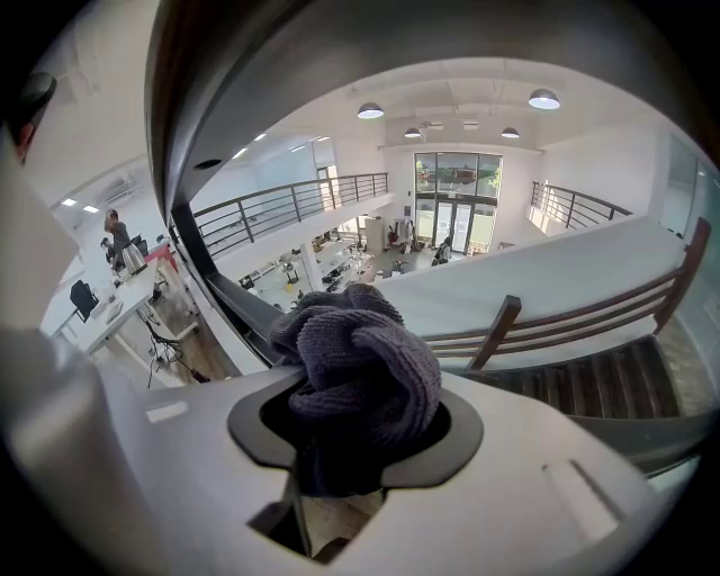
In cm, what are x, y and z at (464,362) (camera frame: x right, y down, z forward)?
(121.2, 90.2, 166.0)

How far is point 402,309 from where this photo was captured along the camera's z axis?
70.90 inches

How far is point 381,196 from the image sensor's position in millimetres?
5352

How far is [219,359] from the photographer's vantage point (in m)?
0.836

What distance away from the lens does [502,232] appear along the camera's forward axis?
461.1 cm

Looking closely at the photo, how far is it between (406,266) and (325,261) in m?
2.815

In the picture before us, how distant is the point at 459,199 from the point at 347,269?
4.555 m

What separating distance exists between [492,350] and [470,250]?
18.505 feet

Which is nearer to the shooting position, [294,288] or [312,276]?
[312,276]

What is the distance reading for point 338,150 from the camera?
3651 mm

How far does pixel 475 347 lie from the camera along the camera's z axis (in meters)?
1.459

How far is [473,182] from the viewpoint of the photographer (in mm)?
4459

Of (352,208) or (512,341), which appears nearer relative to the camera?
(512,341)

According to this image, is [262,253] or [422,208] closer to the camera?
[262,253]

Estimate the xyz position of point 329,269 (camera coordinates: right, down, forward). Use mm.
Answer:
(-744, -375, 4361)

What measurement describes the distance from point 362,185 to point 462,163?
11.027ft

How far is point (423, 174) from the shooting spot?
518.2 cm
